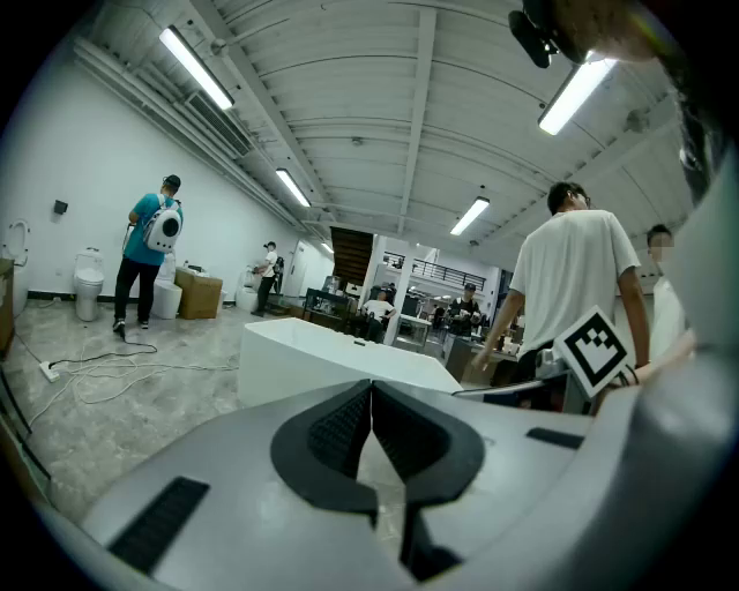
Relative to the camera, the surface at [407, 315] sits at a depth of 4218 mm.
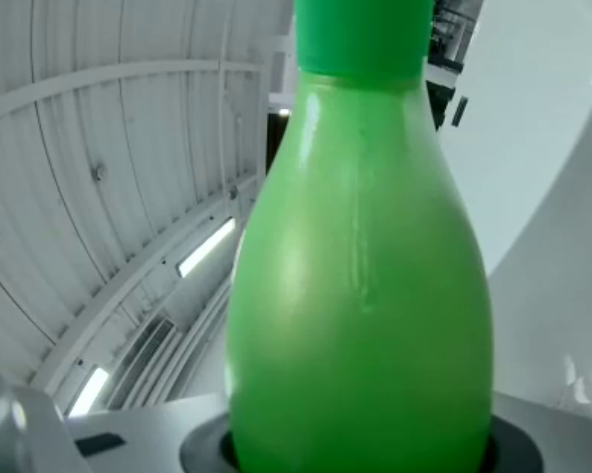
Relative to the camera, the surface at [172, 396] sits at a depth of 2611 mm.
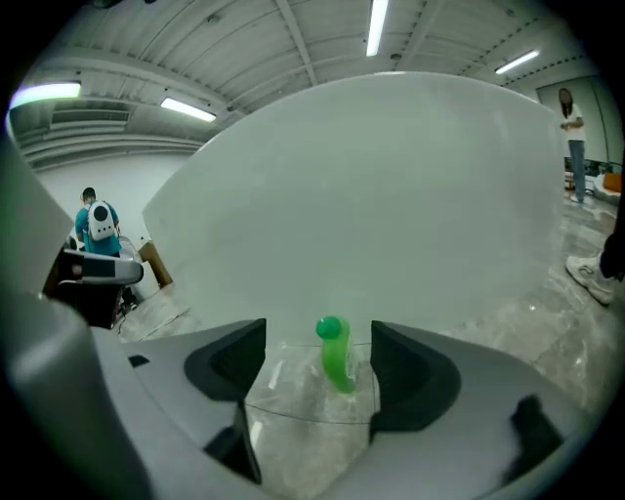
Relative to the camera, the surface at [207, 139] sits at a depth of 2887 mm.
